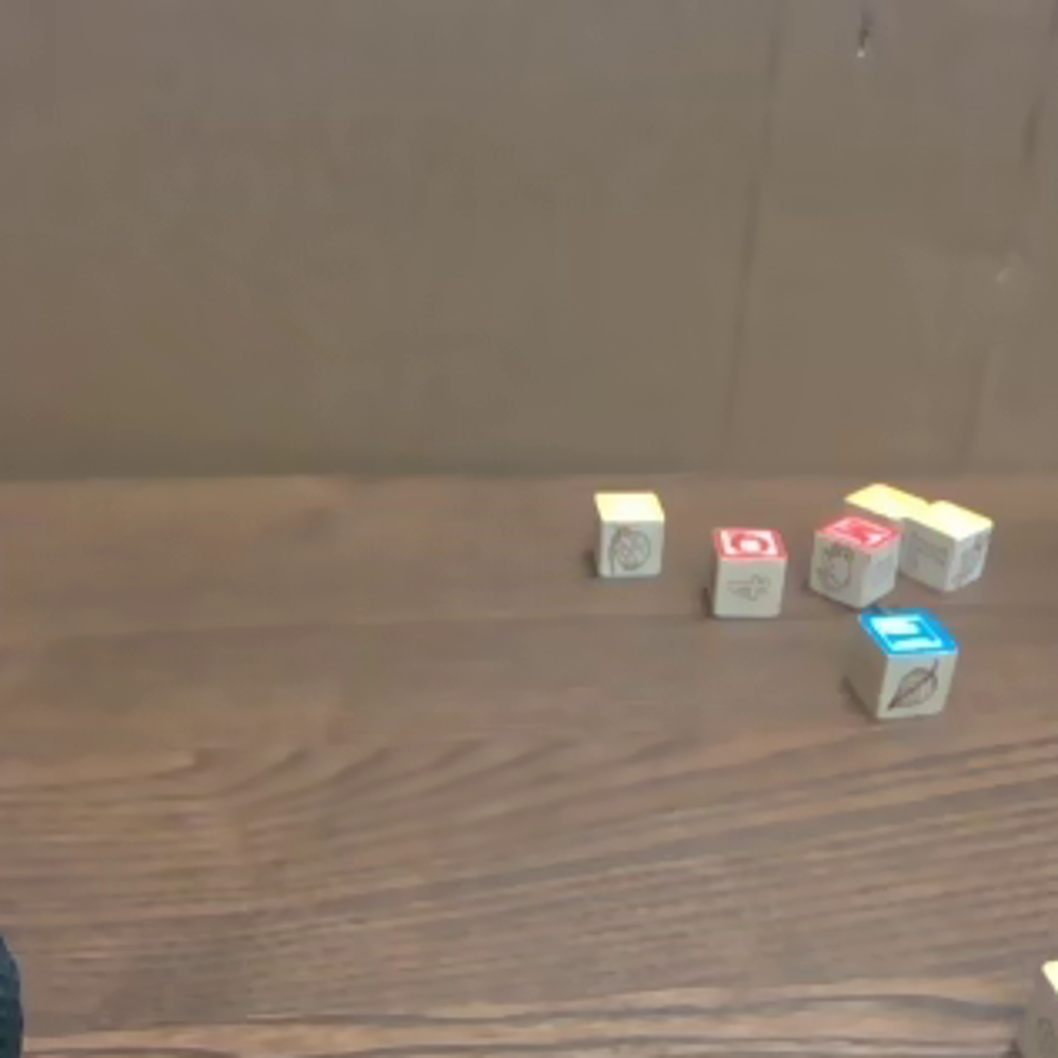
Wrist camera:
Grasp planning: width of the pale block seen at (906, 655)?
Roughly 40 mm.

Camera distance of the pale block seen at (906, 655)?
Roughly 406 mm.

